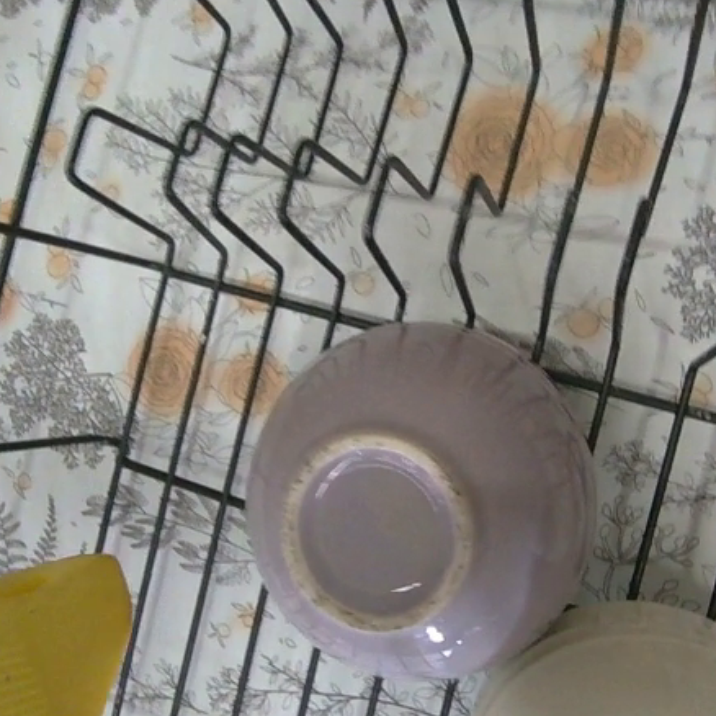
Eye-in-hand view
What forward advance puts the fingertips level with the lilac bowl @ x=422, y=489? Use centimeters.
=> 5.9 cm
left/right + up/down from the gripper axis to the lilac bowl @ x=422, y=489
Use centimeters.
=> left: 0.1 cm, down: 3.0 cm
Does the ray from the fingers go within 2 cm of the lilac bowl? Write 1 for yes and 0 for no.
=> 0
